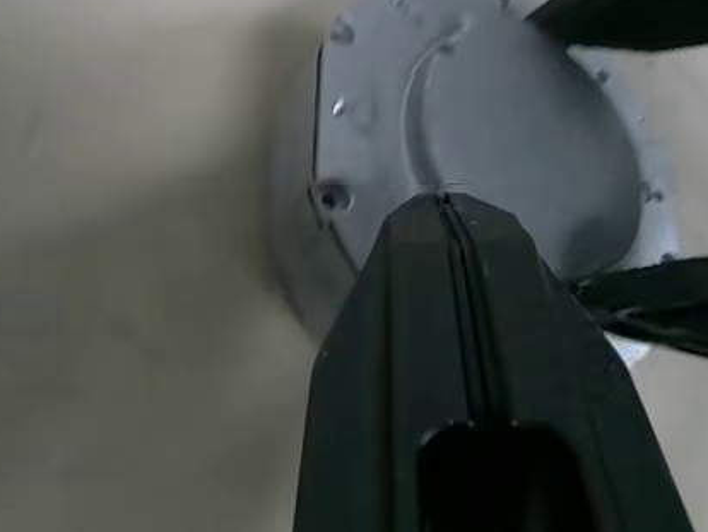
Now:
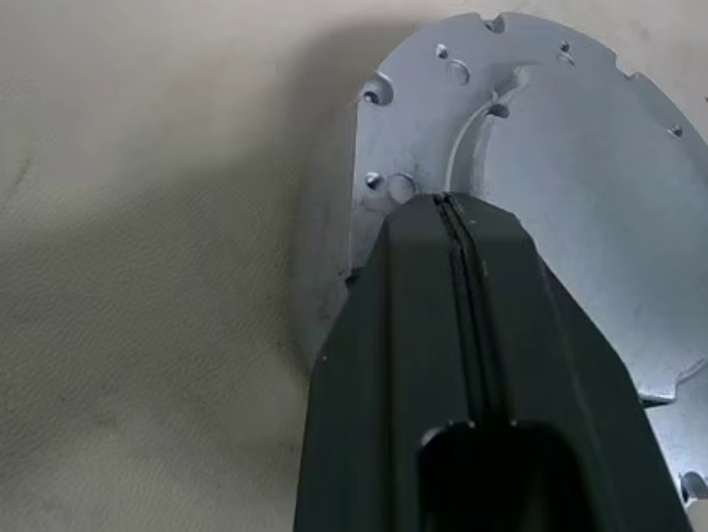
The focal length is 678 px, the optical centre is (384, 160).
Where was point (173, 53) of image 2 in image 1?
[165, 25]
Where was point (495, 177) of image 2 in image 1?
[443, 104]
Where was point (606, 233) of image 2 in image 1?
[544, 161]
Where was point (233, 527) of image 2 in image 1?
[232, 416]
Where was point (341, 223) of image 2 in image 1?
[315, 150]
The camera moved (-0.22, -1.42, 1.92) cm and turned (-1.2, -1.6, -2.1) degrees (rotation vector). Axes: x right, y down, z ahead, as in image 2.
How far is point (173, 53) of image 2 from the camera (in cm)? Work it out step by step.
Same point in image 1: (165, 25)
Lens distortion: small
Corrected for the turn = (165, 25) rotated by (1.2, 1.6, 2.1) degrees = (190, 4)
Disparity in y = 4 - 53 = -49 px
Pixels from centre = 4 - 160 = -156 px
Depth = (focal length * move down - pixels from centre * move ahead) / disparity = (678 * (-1.42) - (-156) * 1.92) / (-49) = (-962.76 - (-299.52)) / (-49) = -663.24 / (-49) = 13.5 cm
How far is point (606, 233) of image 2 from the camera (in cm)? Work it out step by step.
Same point in image 1: (544, 161)
Lens distortion: small
Corrected for the turn = (544, 161) rotated by (1.2, 1.6, 2.1) degrees = (564, 153)
Disparity in y = 153 - 233 = -80 px
Pixels from centre = 153 - 160 = -7 px
Depth = (focal length * move down - pixels from centre * move ahead) / disparity = (678 * (-1.42) - (-7) * 1.92) / (-80) = (-962.76 - (-13.44)) / (-80) = -949.32 / (-80) = 11.9 cm
